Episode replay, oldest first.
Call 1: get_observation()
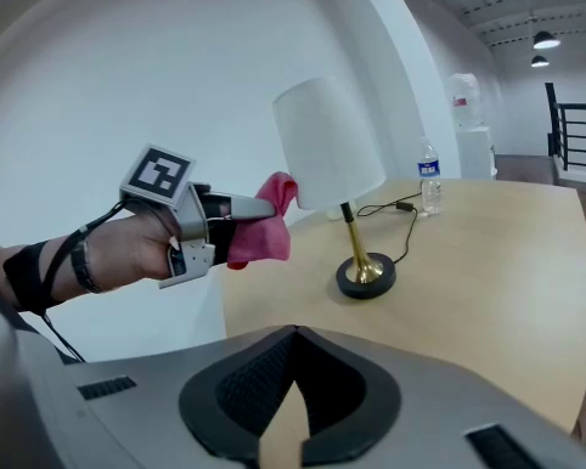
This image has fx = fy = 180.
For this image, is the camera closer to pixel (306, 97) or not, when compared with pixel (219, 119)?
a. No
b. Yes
b.
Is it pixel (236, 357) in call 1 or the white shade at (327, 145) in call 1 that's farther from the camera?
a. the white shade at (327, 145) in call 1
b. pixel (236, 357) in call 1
a.
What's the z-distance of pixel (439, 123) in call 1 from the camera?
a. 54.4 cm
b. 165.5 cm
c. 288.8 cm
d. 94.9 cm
d.
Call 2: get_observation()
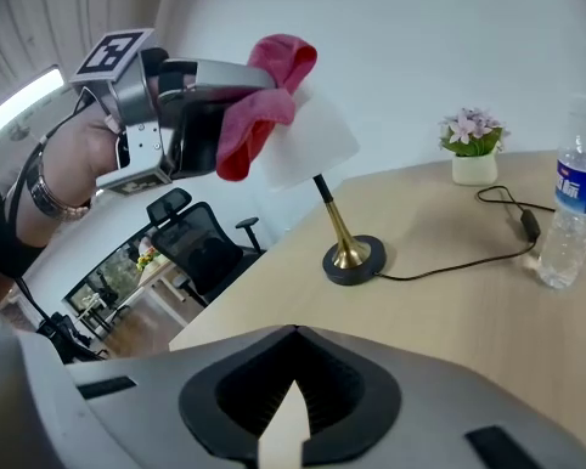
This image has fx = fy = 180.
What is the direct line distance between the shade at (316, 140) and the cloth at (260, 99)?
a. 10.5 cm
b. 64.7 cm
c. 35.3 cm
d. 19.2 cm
a.
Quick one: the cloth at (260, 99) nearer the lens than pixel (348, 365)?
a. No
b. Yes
a.
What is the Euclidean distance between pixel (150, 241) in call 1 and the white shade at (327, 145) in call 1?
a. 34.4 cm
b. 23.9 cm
b.
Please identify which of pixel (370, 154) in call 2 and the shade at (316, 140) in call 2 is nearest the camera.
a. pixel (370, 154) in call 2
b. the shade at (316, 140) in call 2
b.
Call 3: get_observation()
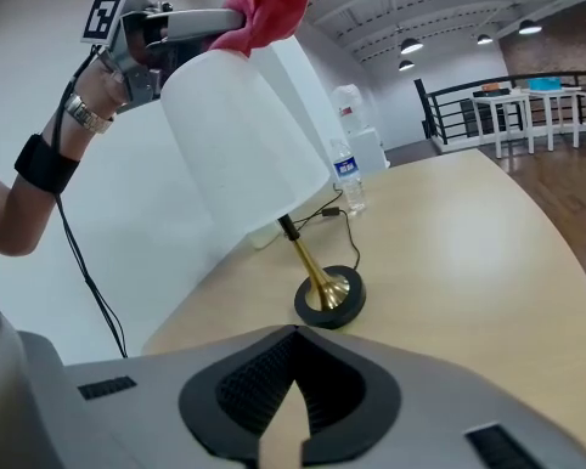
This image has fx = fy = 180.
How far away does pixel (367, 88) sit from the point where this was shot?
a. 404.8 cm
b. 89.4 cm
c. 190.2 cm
a.
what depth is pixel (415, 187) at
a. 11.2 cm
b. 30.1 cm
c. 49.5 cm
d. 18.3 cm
c.
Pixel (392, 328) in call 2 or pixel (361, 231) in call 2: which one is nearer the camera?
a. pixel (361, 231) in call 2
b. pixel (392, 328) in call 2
b.
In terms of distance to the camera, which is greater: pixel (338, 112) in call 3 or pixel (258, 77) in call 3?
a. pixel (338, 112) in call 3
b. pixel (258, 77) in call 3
a.
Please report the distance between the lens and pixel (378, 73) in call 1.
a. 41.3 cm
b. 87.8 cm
b.
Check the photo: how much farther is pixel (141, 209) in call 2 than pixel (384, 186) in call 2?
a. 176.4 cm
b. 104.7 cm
a.
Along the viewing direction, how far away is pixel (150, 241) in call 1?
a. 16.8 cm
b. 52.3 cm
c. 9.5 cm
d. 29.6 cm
a.
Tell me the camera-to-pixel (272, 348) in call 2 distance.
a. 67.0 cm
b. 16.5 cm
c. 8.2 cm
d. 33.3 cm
c.
